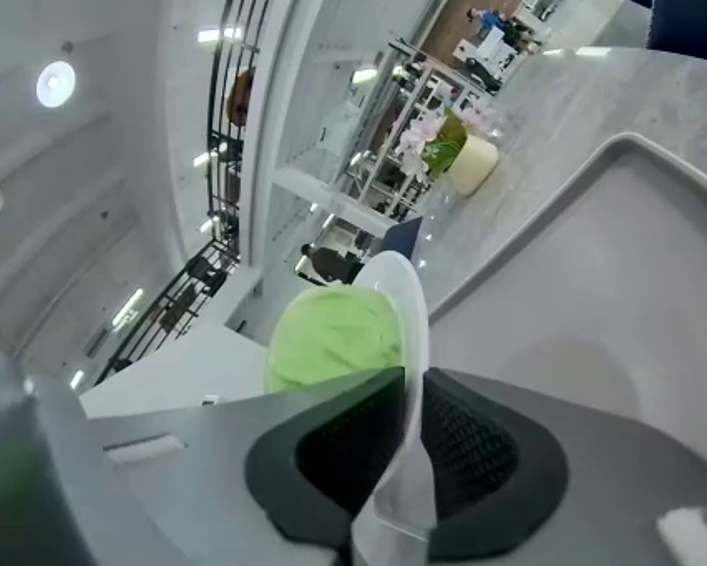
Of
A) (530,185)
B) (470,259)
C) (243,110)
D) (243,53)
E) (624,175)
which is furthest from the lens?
(243,110)

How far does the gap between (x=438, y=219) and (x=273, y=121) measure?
3.086 m

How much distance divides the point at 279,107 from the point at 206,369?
333.3cm

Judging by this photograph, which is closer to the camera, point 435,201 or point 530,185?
point 530,185

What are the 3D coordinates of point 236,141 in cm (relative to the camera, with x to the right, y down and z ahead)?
(-198.2, -217.5, 365.0)

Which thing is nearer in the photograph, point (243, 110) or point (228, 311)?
point (243, 110)

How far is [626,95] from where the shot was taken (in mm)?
121

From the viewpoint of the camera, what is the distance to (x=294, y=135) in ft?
11.492

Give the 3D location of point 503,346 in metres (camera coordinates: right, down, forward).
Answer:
(0.135, 0.062, 0.203)

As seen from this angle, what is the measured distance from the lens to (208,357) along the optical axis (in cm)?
319.3

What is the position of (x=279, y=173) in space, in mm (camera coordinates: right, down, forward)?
(-1109, -1531, 3449)

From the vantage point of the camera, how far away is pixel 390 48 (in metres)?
1.806

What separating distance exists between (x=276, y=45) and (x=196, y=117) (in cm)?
454.5

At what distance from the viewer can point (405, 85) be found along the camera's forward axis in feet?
6.812

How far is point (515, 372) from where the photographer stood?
177mm

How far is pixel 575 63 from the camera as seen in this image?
0.747 ft

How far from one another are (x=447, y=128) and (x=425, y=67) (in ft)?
7.616

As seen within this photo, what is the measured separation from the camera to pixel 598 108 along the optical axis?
0.540ft

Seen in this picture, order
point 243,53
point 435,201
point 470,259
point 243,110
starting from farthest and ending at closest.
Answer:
1. point 243,110
2. point 243,53
3. point 435,201
4. point 470,259

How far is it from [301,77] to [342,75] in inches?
67.53

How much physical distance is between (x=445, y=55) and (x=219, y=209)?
6941mm

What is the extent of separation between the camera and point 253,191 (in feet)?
12.563

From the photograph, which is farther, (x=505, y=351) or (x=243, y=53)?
(x=243, y=53)
